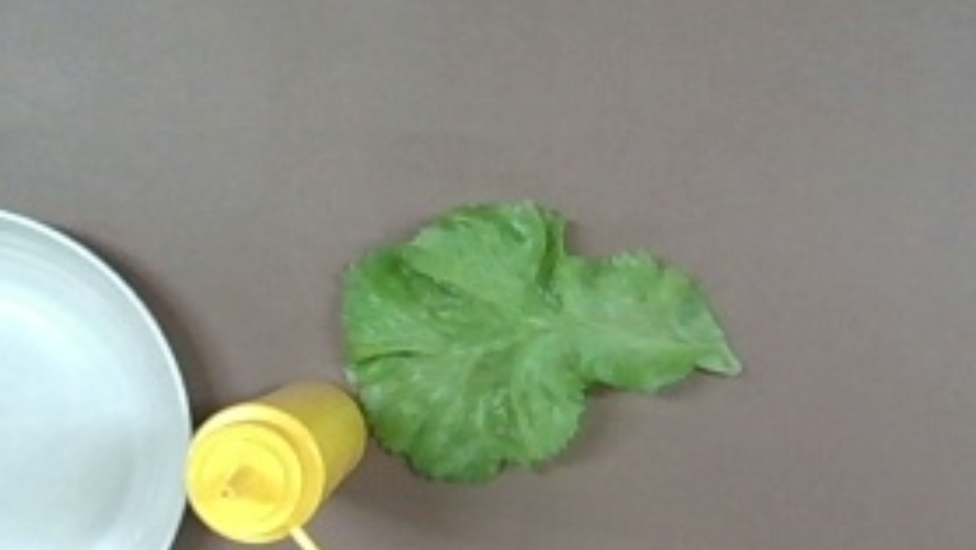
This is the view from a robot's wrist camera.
Suppose the yellow squeeze bottle seen at (267, 460) and the leaf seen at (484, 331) swapped spots. In the image, which side of the yellow squeeze bottle seen at (267, 460) would the leaf then be on: right or left? Answer: Left.
In a horizontally flipped copy of this photo, which side of the leaf would the yellow squeeze bottle seen at (267, 460) be on: left or right? Answer: Right.
